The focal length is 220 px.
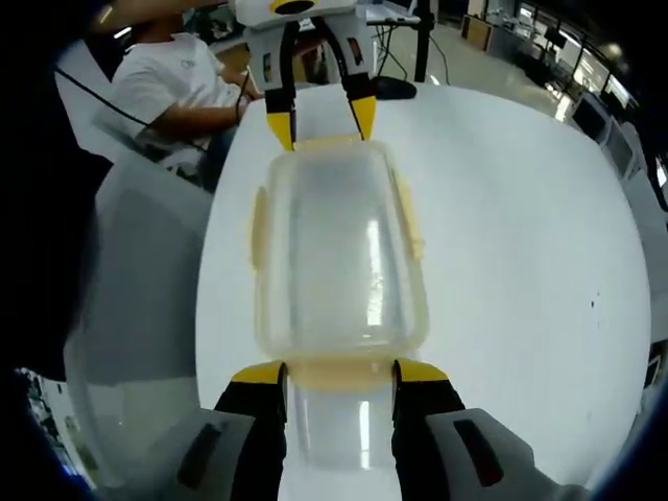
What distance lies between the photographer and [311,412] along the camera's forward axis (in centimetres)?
18.9

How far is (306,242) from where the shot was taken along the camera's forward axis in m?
0.194

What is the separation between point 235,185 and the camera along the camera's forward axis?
0.292 m

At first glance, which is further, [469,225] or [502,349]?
[469,225]

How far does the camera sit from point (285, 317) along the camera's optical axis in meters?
0.179

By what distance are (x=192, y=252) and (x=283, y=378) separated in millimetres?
259

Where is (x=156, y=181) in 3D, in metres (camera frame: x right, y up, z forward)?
(-0.246, 0.103, 0.210)

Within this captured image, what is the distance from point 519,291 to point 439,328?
119 millimetres

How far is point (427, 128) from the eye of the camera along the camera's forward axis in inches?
11.41

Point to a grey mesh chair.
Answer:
[137, 271]

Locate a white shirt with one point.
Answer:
(177,84)

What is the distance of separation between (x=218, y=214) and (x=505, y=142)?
0.494m

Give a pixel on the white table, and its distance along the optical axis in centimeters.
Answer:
(522, 261), 20.9 centimeters

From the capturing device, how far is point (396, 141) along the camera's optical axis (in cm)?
28.4

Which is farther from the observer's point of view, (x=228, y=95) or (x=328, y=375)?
(x=228, y=95)

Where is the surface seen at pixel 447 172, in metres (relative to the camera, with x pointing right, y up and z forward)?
(0.149, 0.115, 0.259)

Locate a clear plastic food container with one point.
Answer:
[339,251]

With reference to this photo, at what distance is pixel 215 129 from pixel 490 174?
2.286ft

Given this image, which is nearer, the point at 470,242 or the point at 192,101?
the point at 470,242

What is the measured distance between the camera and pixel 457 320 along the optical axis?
7.94 inches

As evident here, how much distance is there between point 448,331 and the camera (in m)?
0.200
